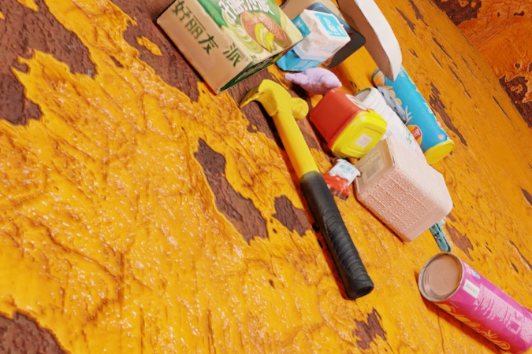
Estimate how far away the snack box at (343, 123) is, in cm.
102.2
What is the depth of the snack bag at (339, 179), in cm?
93.7
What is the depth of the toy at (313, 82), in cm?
106.7
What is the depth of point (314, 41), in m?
1.065
